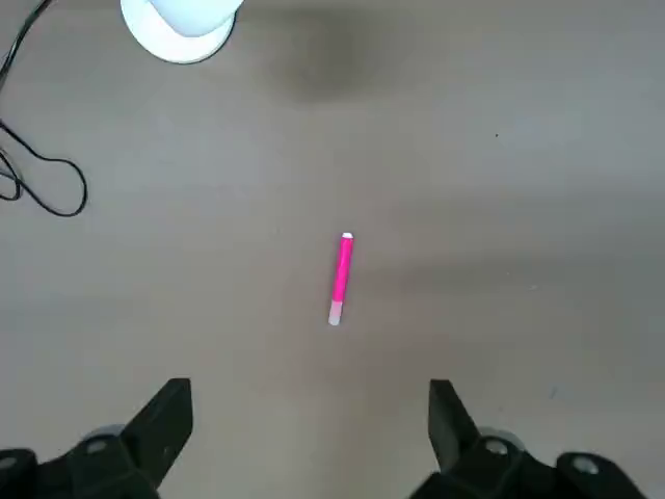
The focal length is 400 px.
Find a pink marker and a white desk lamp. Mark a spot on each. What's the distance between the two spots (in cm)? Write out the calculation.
Pink marker: at (347, 238), depth ≈ 55.5 cm
White desk lamp: at (181, 31), depth ≈ 28.1 cm
Difference across the image ≈ 18.4 cm
Depth difference = 55.5 − 28.1 = 27.4 cm
Total distance = √(difference across the image² + depth difference²) = √(18.4² + 27.4²) = 33.0 cm
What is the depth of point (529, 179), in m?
0.554
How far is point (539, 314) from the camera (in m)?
0.589
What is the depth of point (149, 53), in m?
0.516
